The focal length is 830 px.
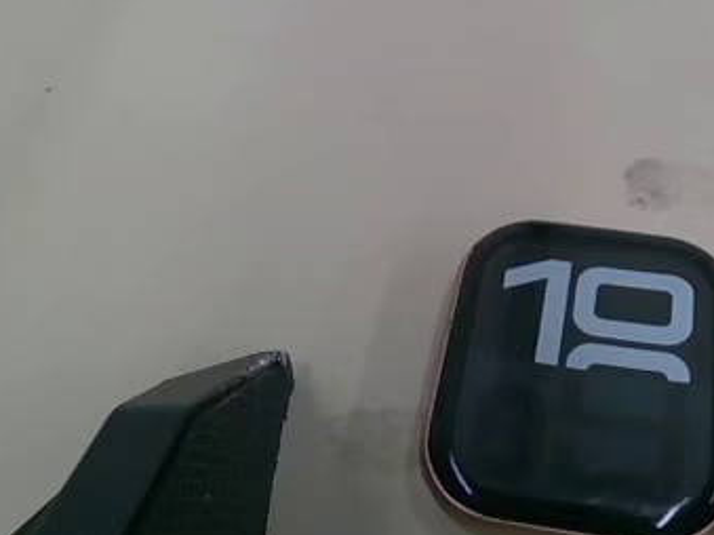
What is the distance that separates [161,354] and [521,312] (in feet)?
0.148

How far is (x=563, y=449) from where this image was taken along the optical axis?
0.086 metres

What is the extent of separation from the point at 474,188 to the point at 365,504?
46mm

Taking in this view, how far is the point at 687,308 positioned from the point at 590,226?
1.7 cm

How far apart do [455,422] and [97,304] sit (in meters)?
0.051

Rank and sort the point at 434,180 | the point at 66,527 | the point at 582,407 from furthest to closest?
the point at 434,180
the point at 582,407
the point at 66,527

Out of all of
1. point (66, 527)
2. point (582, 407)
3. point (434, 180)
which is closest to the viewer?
point (66, 527)

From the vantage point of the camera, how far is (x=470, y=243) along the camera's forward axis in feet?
0.359

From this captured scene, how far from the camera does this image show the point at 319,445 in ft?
0.319

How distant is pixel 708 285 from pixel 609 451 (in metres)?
0.024

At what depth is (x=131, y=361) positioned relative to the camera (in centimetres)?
10.7

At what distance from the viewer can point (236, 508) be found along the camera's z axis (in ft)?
0.280

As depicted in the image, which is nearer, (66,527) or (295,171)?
(66,527)

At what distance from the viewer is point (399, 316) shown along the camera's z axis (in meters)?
0.105

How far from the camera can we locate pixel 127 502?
0.067 m

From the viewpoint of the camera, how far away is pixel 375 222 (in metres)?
0.113

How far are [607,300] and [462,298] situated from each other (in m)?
0.017

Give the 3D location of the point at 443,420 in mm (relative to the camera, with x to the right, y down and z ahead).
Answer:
(10, 17, 91)

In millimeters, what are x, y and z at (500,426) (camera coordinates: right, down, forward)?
(16, 17, 89)

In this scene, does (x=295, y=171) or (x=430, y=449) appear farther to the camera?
(x=295, y=171)

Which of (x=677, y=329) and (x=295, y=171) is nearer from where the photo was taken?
(x=677, y=329)

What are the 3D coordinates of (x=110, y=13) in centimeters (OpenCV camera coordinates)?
(-4.0, -4.1, 14.3)

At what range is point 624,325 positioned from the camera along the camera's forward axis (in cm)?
9.2
